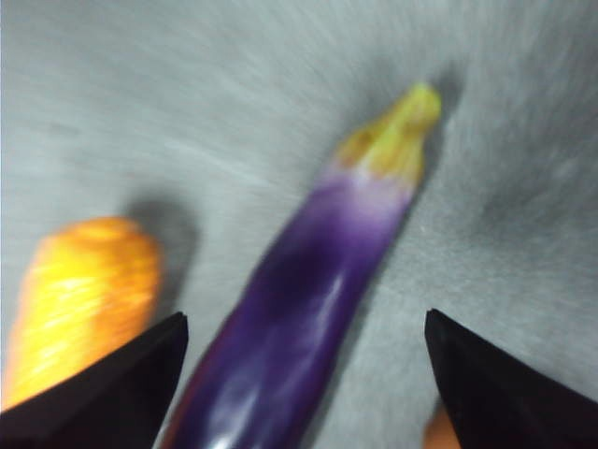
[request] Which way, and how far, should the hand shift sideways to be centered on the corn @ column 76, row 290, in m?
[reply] left: 0.086
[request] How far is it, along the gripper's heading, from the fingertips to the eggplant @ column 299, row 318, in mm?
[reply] 8
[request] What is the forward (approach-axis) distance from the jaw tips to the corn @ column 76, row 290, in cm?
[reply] 3.3
